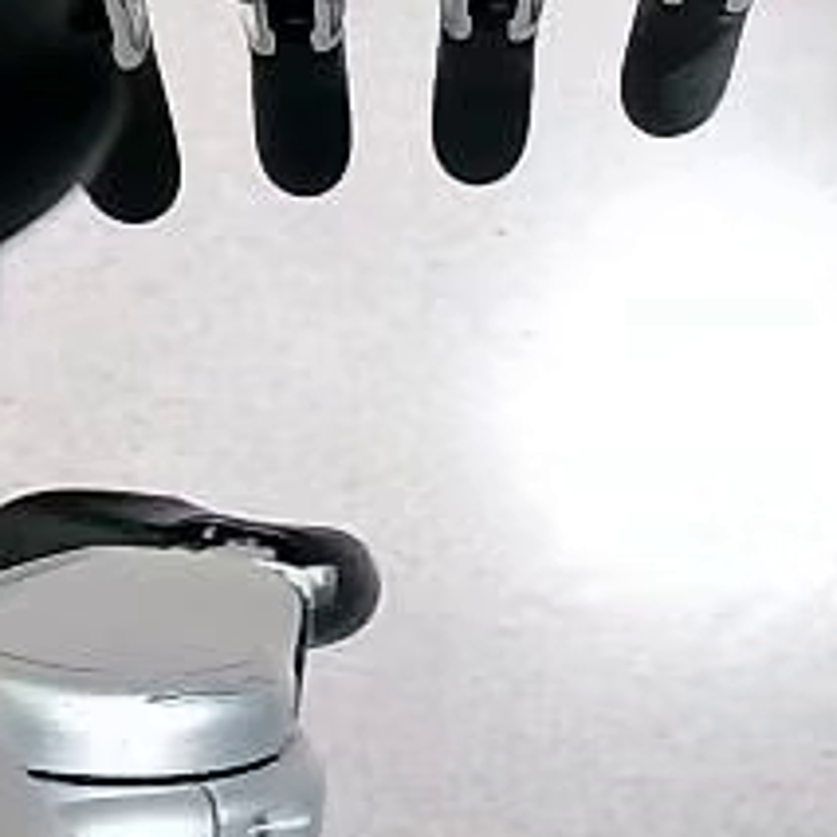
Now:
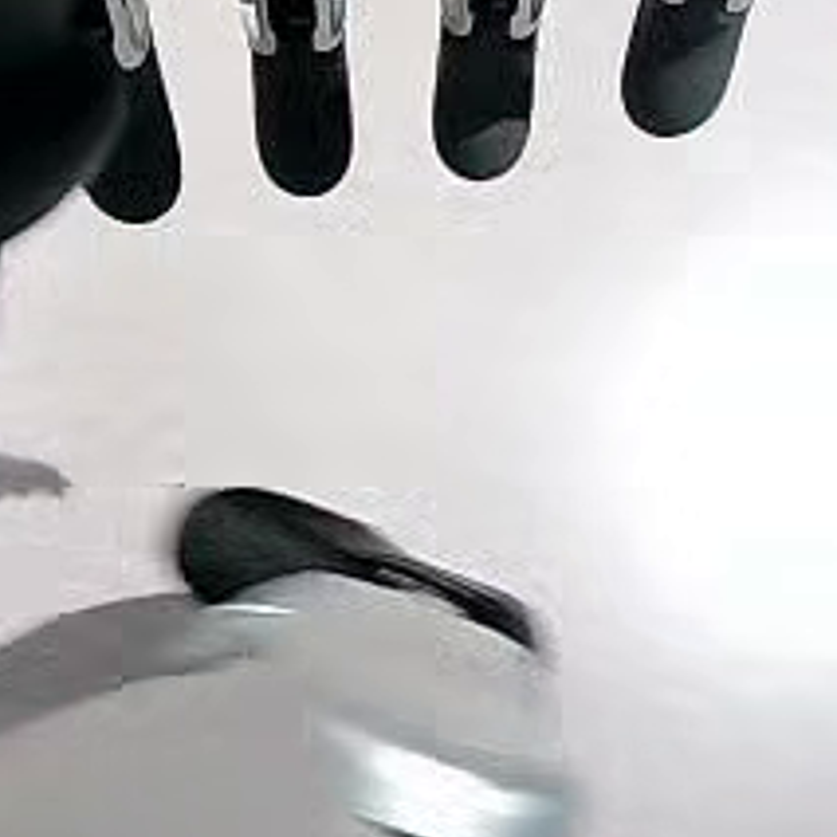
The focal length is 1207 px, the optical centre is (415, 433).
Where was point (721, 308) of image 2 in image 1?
[487, 238]
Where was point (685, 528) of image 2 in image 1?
[492, 458]
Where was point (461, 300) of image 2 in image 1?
[232, 276]
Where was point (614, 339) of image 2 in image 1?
[390, 287]
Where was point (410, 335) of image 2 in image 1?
[187, 319]
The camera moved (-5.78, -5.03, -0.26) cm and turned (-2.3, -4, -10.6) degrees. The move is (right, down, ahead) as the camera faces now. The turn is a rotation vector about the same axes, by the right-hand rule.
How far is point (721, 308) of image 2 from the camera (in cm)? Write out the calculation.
Same point in image 1: (487, 238)
Lens distortion: small
With the camera's turn undone = (487, 238) rotated by (2.3, 4, 10.6) degrees = (612, 211)
Shift in x = 612 − 721 = -109 px
Pixels from centre = 612 − 415 = 197 px
Depth = (focal length × move right − pixels from centre × move ahead) ÷ shift = (1207 × (-5.78) − 197 × (-0.26)) ÷ (-109) = (-6976.46 − (-51.22)) ÷ (-109) = -6925.24 ÷ (-109) = 63.5 cm
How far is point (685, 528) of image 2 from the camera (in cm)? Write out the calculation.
Same point in image 1: (492, 458)
Lens distortion: small
With the camera's turn undone = (492, 458) rotated by (2.3, 4, 10.6) degrees = (575, 431)
Shift in x = 575 − 685 = -110 px
Pixels from centre = 575 − 415 = 160 px
Depth = (focal length × move right − pixels from centre × move ahead) ÷ shift = (1207 × (-5.78) − 160 × (-0.26)) ÷ (-110) = (-6976.46 − (-41.6)) ÷ (-110) = -6934.86 ÷ (-110) = 63.0 cm
